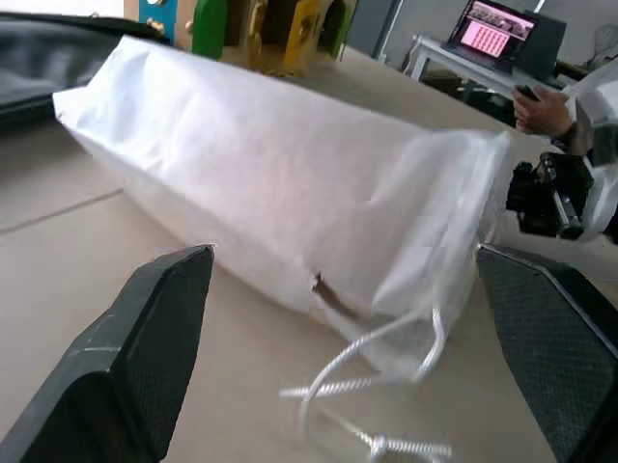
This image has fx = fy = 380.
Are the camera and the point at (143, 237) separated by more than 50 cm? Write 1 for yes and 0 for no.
0
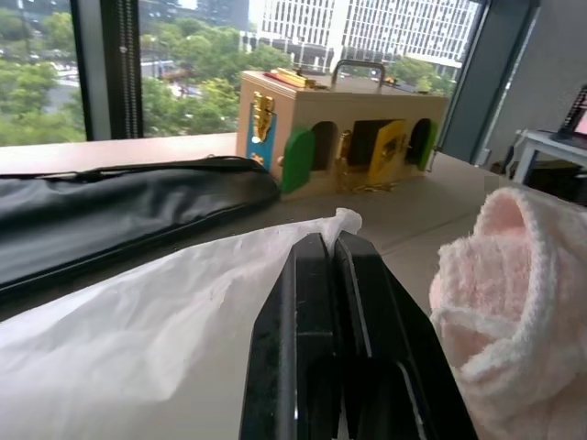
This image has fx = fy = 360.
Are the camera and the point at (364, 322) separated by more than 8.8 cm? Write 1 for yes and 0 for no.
0
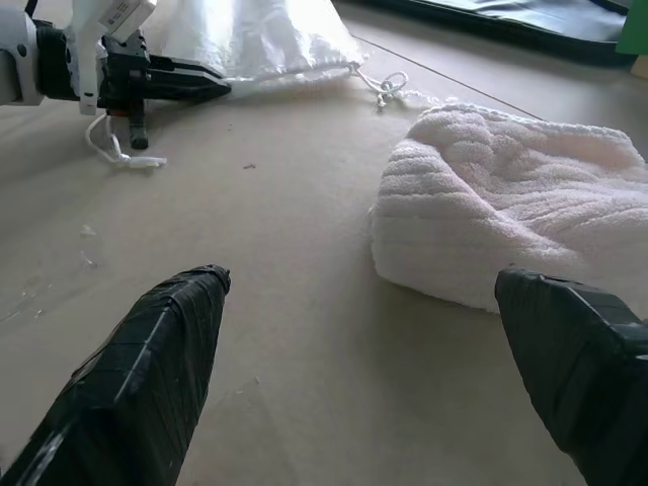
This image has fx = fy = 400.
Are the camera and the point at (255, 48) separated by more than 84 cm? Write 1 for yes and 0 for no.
0
